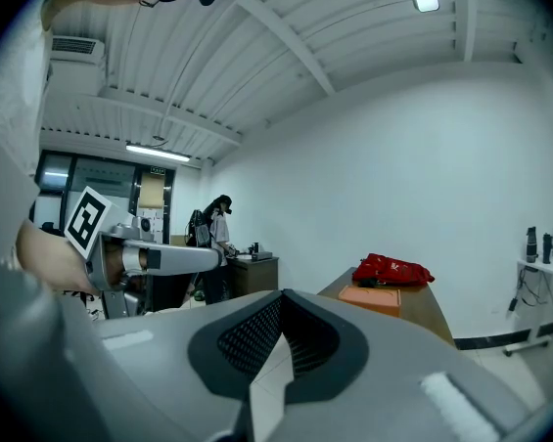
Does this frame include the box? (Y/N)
Y
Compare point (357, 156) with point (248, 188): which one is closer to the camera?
Point (357, 156), I think.
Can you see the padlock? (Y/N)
N
